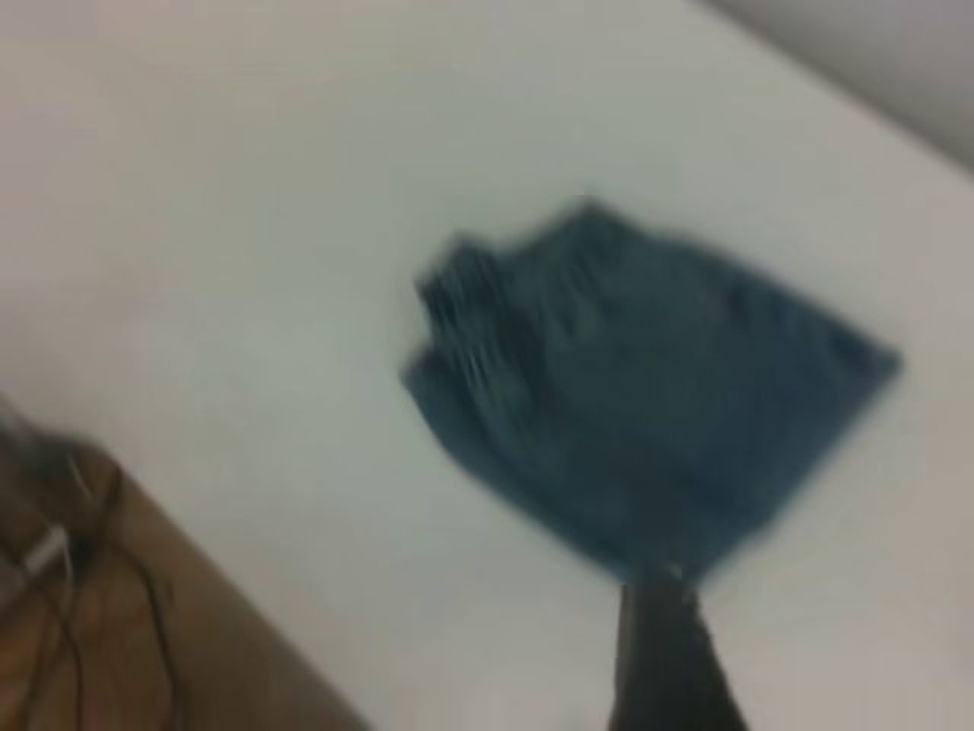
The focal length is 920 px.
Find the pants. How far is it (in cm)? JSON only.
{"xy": [655, 413], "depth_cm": 60.8}
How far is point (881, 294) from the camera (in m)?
0.632
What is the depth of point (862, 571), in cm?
56.8
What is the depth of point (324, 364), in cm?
64.4
